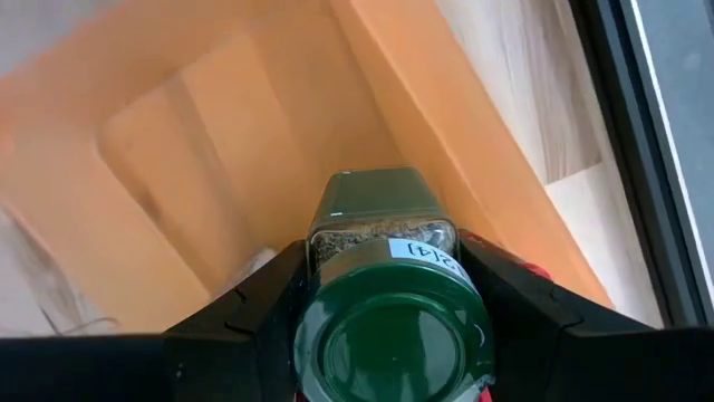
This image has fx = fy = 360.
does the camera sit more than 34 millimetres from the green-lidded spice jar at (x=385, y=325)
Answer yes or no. Yes
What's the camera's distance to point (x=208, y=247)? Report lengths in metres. 0.216 metres
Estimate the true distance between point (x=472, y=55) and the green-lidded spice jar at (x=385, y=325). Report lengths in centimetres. 19.1 centimetres
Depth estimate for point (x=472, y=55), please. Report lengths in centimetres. 21.7 centimetres
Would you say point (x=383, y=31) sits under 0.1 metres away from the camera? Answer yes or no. No
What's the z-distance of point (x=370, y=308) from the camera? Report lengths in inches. 2.9 inches
